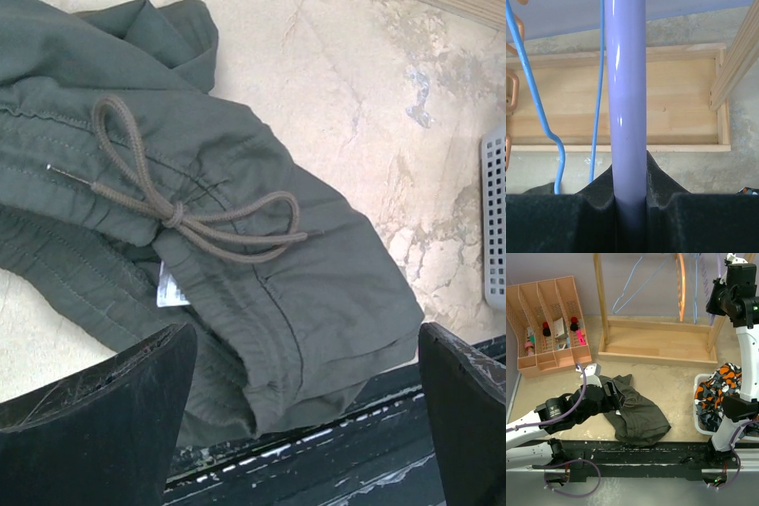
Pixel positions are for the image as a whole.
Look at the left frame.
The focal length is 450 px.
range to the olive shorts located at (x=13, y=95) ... 23.6 centimeters
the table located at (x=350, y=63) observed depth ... 40.7 centimeters
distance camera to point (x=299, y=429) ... 37.0 centimeters
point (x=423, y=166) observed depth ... 43.8 centimeters
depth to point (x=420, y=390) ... 42.3 centimeters
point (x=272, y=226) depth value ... 28.2 centimeters
